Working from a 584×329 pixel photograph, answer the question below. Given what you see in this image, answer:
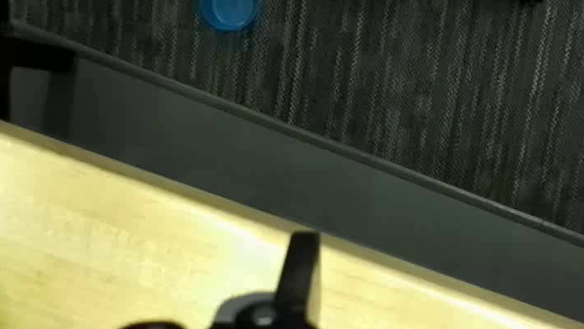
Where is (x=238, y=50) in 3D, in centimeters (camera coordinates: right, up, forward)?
(-10.9, 23.8, 130.0)

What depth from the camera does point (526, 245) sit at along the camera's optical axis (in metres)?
1.190

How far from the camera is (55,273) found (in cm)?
34.6

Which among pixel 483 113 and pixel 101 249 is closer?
pixel 101 249

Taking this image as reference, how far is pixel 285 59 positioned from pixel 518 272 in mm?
662

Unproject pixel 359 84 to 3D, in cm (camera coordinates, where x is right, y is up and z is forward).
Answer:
(14.2, 16.6, 125.6)

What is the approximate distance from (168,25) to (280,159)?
1.214 feet

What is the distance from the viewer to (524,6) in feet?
3.897

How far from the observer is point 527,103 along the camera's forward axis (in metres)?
1.198

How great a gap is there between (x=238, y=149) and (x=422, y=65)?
420mm

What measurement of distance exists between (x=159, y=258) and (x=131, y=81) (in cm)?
103.9

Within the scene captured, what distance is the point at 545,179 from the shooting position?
1.205 metres

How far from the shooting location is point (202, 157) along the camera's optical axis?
1299 mm

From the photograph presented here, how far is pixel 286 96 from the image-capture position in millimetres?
1286

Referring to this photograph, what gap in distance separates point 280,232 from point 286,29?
100.1cm

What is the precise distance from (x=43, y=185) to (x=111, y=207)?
0.038 m

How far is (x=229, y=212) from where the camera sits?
332 mm

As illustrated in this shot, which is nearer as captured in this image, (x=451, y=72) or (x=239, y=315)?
(x=239, y=315)

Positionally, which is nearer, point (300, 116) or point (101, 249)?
point (101, 249)

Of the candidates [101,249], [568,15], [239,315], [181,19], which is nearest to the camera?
[239,315]

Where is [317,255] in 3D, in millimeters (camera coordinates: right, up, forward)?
(6, -21, 141)

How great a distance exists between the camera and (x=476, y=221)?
3.956 feet

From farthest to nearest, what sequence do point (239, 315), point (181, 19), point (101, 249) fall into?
point (181, 19) → point (101, 249) → point (239, 315)
